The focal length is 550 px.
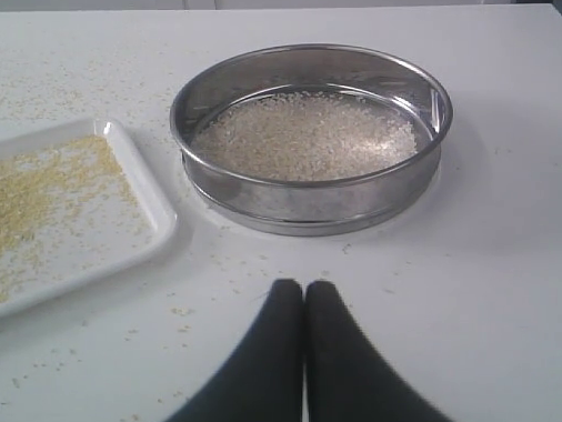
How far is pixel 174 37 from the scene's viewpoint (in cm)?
62.1

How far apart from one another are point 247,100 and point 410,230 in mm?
202

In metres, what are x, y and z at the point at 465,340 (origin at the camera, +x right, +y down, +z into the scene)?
(0.099, 0.069, 0.298)

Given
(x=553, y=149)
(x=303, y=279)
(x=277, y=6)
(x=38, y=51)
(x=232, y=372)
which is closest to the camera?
(x=232, y=372)

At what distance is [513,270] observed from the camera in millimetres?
333

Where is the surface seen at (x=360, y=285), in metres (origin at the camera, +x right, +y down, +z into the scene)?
(0.047, 0.045, 0.329)

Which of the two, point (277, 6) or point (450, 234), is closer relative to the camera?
point (450, 234)

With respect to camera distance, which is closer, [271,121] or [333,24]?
[271,121]

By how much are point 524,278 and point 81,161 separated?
0.33 meters

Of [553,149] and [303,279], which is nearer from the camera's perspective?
[303,279]

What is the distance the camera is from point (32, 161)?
435 millimetres

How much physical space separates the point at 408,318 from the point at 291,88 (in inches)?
10.37

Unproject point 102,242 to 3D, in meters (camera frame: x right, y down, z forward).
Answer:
(-0.116, 0.020, 0.363)

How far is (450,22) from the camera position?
62.2 centimetres

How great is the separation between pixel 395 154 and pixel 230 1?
57.4 centimetres

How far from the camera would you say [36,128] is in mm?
479

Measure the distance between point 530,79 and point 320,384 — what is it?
1.684 ft

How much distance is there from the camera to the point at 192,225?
14.77 inches

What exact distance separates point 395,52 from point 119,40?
0.31 meters

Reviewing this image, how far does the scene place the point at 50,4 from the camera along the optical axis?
909 millimetres

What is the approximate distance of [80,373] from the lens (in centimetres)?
29.5

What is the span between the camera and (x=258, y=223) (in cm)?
36.4

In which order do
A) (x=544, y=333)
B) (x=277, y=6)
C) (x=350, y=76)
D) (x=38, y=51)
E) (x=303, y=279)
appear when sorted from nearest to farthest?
(x=544, y=333), (x=303, y=279), (x=350, y=76), (x=38, y=51), (x=277, y=6)
